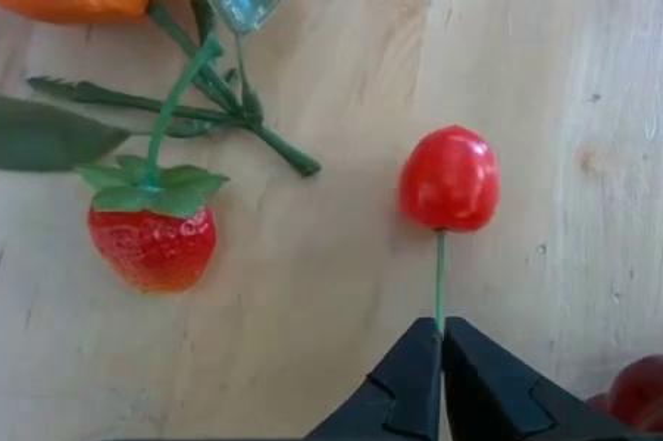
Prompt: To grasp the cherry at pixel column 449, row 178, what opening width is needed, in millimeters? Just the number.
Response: 24

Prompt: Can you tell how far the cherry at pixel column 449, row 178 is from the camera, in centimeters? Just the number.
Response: 10.9

